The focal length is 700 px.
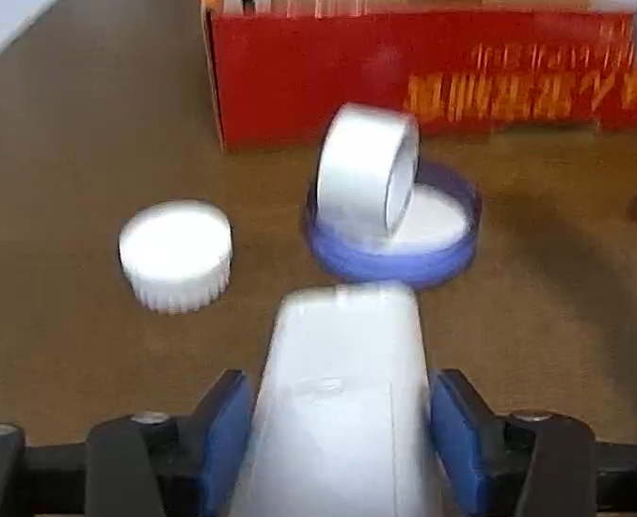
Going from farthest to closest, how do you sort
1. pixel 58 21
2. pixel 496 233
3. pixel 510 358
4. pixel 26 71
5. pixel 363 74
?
pixel 58 21, pixel 26 71, pixel 363 74, pixel 496 233, pixel 510 358

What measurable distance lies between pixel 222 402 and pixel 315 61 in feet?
0.700

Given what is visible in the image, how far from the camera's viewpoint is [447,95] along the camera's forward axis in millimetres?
321

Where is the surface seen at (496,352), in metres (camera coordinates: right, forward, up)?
(0.059, 0.228, -0.032)

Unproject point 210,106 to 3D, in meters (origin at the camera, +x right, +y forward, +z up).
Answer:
(-0.059, 0.375, 0.082)

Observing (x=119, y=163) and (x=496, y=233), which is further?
(x=119, y=163)

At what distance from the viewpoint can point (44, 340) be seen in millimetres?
237

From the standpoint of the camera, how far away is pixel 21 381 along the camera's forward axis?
222 millimetres

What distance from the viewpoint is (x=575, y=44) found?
306 mm

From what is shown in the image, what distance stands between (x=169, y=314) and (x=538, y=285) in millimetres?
135

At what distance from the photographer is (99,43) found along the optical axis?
18.18 inches

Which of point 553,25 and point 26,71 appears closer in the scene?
point 553,25

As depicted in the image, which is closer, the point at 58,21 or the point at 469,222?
the point at 469,222

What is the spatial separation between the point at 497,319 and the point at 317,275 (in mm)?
68

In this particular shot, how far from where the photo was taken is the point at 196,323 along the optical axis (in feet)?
0.798

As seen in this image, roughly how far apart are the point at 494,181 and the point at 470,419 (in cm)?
20.7

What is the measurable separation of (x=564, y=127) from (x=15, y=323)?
0.909 feet

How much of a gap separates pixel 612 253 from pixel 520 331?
64 mm

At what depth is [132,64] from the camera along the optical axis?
16.88 inches

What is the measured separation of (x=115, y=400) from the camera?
0.707 feet

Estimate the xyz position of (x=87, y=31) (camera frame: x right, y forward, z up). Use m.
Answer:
(-0.173, 0.485, 0.167)

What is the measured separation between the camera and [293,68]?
30.6cm

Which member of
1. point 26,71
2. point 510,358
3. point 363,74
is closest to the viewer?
point 510,358
